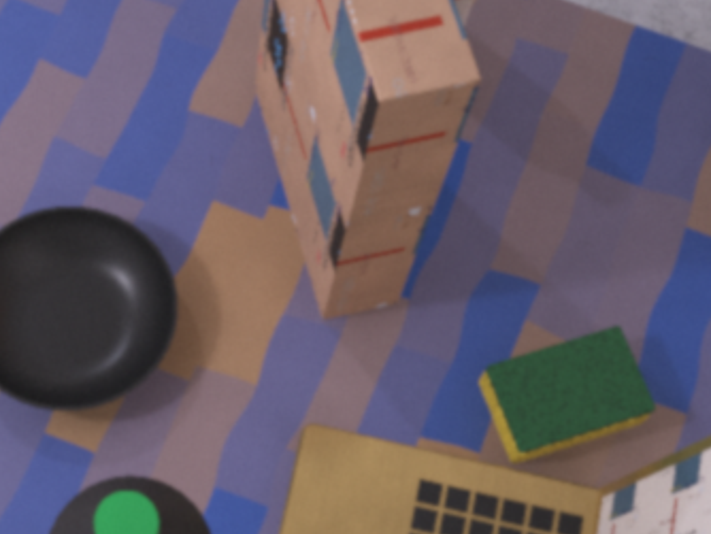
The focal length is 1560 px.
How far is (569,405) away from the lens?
106.4 cm

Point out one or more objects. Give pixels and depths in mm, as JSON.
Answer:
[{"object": "sponge", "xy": [567, 394], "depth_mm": 1067}, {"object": "box", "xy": [358, 52], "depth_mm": 836}]

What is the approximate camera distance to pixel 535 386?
1067 millimetres

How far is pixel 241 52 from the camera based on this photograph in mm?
1179

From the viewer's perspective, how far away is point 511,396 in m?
1.062

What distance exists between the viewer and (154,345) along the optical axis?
106.0 centimetres

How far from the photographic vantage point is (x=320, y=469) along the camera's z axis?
1.047 m

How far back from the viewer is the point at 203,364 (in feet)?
3.540
